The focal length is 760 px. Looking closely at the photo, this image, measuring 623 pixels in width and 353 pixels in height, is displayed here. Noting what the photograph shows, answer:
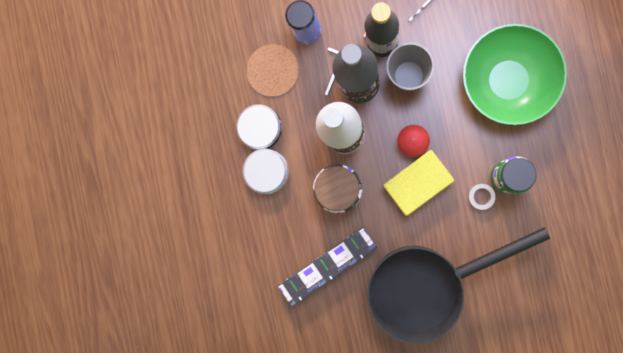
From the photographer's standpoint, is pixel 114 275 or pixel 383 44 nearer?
pixel 383 44

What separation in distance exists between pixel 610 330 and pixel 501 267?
0.739ft

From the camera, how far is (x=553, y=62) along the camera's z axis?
137.4 centimetres

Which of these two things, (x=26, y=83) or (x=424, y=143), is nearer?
(x=424, y=143)

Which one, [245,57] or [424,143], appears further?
[245,57]

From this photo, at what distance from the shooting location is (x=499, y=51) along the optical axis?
141.1 centimetres

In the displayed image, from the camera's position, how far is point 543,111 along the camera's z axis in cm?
136.0

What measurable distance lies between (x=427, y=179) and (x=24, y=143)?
2.635 feet

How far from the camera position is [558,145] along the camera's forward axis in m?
1.406

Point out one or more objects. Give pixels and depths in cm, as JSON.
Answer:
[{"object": "bottle", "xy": [340, 128], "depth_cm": 119.2}, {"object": "pot", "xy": [428, 288], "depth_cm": 141.9}, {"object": "can", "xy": [303, 22], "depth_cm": 132.8}]

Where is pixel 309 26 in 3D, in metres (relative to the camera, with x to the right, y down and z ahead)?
(-0.003, -0.265, 1.331)

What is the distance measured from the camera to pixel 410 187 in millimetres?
1392

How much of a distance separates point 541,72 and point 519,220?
27.8cm

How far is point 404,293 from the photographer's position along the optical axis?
1.424m

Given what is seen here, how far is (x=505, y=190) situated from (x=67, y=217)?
0.845m

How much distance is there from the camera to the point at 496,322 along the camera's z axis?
1.408m

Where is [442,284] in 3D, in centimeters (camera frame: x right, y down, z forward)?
(24.6, 20.3, 141.7)

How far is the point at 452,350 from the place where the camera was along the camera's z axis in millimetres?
1415
